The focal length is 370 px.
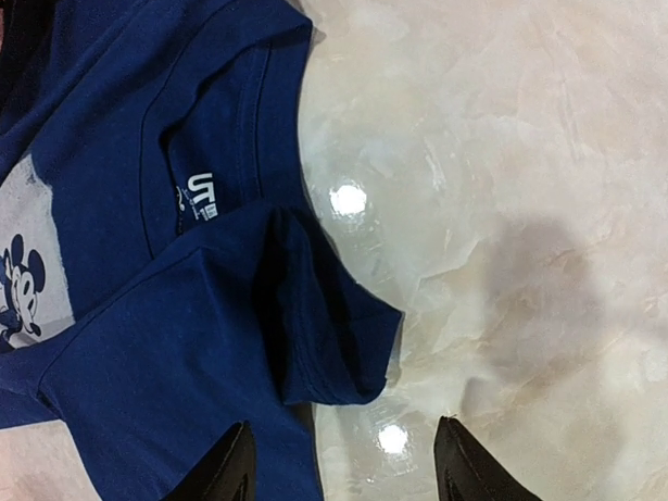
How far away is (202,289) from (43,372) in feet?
0.50

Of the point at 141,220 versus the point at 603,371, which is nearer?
the point at 603,371

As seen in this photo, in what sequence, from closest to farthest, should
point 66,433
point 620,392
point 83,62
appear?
point 620,392, point 83,62, point 66,433

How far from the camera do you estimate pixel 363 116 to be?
0.14 m

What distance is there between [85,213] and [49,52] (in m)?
0.14

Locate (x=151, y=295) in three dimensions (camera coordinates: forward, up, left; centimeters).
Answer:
(13.7, -1.8, 7.4)

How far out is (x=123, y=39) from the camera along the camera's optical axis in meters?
0.15

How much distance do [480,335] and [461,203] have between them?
50 mm

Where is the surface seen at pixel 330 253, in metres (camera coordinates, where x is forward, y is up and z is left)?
(0.142, -0.001, 0.001)

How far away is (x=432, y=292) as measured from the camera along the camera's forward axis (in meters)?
0.13

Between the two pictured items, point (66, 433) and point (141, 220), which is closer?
point (141, 220)

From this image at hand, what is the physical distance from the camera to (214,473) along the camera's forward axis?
2.60 inches

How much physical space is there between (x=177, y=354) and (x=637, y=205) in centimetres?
19.5

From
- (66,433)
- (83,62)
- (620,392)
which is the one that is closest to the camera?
(620,392)

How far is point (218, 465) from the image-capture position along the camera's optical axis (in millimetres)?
69

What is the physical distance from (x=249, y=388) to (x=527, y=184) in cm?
13.1

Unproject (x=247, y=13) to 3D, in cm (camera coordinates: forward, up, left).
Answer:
(13.7, 10.4, 3.9)

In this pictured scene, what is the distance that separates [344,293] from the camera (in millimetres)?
139

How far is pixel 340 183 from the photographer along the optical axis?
0.465 ft

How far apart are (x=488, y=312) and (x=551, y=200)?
1.91 inches

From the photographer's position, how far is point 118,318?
0.14 metres

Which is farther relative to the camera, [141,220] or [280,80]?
[141,220]

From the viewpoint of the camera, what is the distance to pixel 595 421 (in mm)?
116
